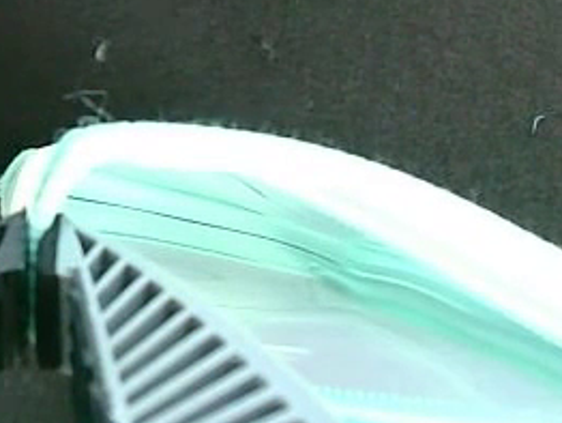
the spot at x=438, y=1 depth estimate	34 cm
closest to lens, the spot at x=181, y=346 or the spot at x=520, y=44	the spot at x=181, y=346
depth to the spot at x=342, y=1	33 cm
